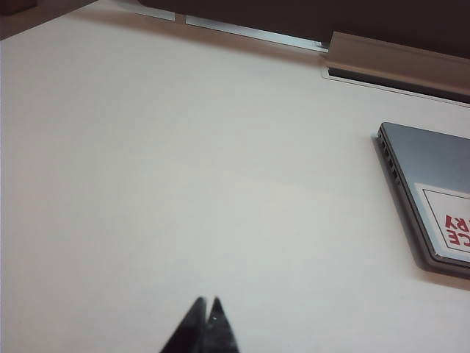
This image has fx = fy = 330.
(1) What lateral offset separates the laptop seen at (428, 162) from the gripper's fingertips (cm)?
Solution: Right by 21.8 cm
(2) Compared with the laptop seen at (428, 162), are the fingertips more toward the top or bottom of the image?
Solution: Bottom
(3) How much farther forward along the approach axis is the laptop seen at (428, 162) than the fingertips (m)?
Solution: 0.276 m
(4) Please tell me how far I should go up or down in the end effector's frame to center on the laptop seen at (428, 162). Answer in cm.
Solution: Down by 8.9 cm
